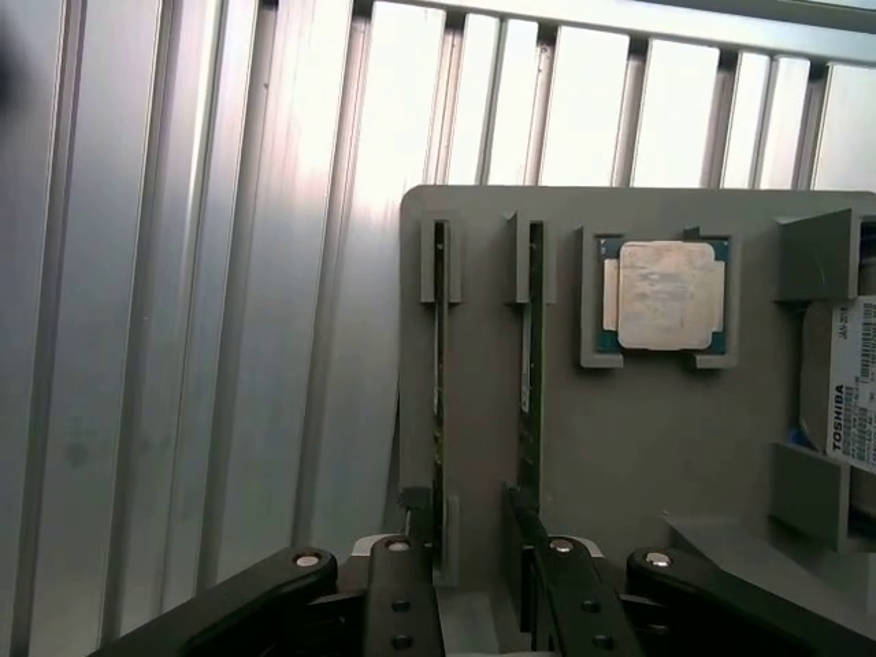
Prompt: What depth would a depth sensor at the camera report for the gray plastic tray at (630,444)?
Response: Depth: 23.0 cm.

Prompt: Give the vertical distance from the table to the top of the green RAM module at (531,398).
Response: Its top is 3.0 cm up.

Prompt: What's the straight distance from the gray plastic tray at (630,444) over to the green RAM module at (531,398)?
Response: Looks like 5.4 cm.

